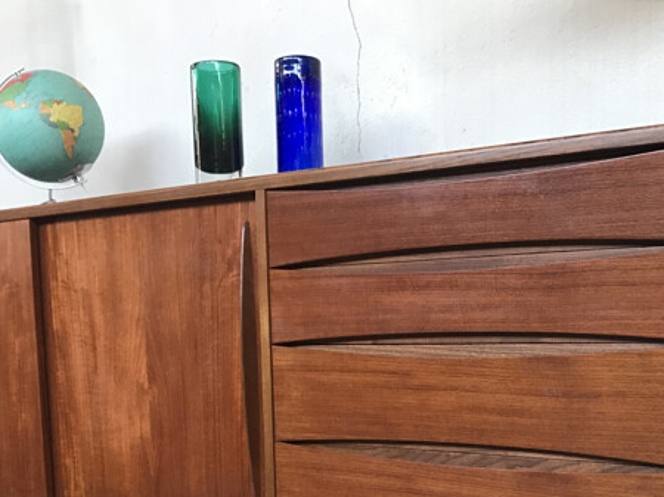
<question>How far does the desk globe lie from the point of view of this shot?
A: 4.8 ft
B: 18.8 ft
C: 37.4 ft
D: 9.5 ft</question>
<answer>D: 9.5 ft</answer>
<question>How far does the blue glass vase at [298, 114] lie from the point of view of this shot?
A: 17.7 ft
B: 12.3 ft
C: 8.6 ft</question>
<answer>C: 8.6 ft</answer>
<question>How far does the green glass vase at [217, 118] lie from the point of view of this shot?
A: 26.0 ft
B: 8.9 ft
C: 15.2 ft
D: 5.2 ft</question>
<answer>B: 8.9 ft</answer>
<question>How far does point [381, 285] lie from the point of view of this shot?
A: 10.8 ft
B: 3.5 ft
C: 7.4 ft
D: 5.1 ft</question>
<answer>C: 7.4 ft</answer>
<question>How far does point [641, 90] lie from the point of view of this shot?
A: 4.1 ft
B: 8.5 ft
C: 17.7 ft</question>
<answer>B: 8.5 ft</answer>
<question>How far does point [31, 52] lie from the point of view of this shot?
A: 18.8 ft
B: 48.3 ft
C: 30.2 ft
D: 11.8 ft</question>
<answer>D: 11.8 ft</answer>
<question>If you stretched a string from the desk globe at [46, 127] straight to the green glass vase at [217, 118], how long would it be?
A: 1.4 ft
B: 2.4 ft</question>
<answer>A: 1.4 ft</answer>
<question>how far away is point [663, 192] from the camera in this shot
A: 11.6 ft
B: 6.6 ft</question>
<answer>B: 6.6 ft</answer>
